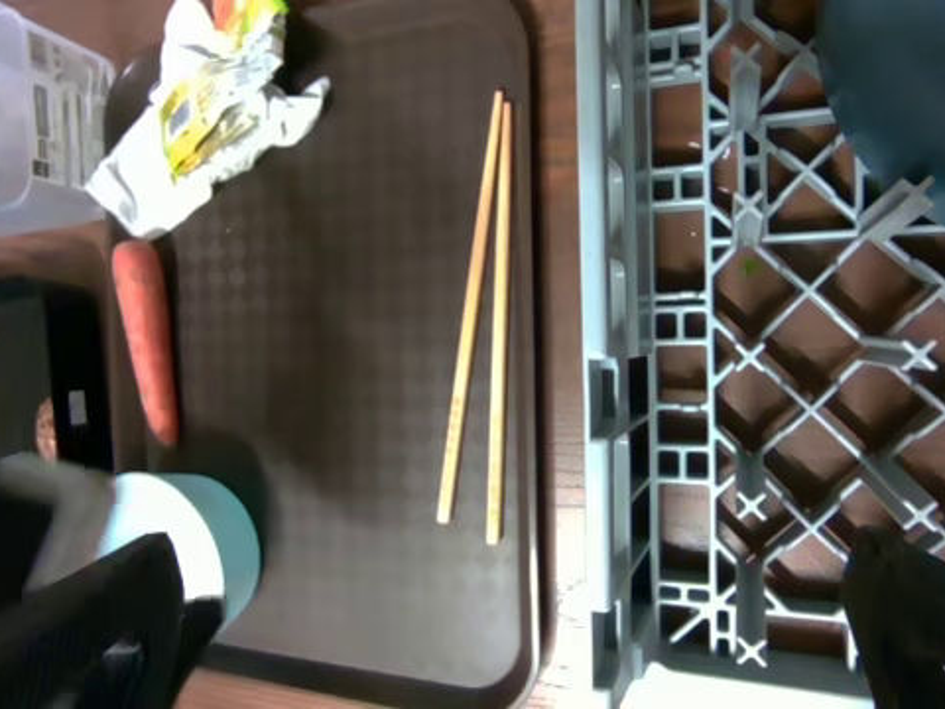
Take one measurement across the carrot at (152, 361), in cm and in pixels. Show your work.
Actual span ≈ 13.4 cm
Edges: (132, 240), (166, 444)
Span in the image = √((166 - 132)² + (444 - 240)²) = 207 px
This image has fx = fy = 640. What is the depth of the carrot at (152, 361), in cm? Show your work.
Distance = focal length × actual span / span in the image = 640 × 13.4 / 207 = 41.4 cm
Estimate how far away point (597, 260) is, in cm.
23.5
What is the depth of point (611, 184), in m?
0.26
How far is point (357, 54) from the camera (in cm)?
37.5
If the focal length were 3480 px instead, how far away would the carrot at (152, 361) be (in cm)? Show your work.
Distance = focal length × actual span / span in the image = 3480 × 13.4 / 207 = 225.3 cm
